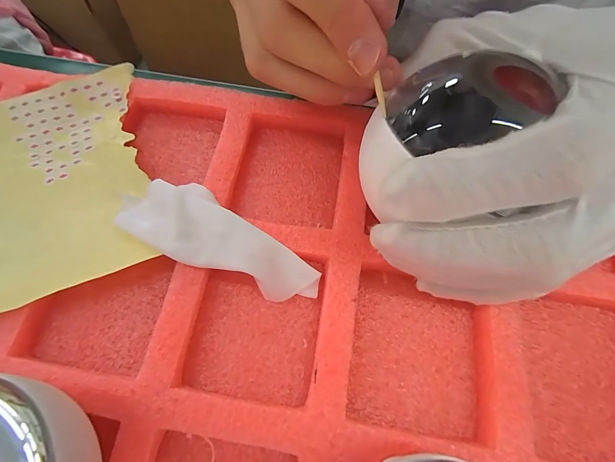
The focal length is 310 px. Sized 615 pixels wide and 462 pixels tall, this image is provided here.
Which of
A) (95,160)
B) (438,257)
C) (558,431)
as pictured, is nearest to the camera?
(438,257)

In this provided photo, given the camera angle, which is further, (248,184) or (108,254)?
(248,184)

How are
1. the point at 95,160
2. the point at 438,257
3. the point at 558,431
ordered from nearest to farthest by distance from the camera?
1. the point at 438,257
2. the point at 558,431
3. the point at 95,160

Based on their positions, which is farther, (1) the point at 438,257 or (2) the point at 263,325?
(2) the point at 263,325

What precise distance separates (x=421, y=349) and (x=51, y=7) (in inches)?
55.62

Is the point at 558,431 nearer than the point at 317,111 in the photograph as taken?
Yes

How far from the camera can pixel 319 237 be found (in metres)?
0.15

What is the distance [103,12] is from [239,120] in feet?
4.04

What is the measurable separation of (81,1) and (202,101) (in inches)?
53.22

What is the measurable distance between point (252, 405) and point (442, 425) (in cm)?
7.8

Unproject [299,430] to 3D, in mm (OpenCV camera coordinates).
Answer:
(-3, 74, 112)

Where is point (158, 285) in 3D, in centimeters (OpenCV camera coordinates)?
(-7.1, 2.6, 14.2)

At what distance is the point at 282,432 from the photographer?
11.2 cm

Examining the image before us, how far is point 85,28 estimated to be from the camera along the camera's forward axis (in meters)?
1.06

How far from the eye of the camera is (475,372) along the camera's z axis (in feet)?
0.43

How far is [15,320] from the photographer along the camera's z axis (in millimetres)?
124

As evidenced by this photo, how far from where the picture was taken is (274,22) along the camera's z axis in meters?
0.12

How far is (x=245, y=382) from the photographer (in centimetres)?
12.7

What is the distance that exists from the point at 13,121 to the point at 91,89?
0.144 feet

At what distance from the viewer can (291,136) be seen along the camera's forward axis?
181 mm

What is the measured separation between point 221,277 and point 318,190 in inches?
2.68

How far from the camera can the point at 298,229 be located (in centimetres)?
14.7

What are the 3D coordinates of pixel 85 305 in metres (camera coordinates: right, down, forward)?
(-0.103, 0.035, 0.138)
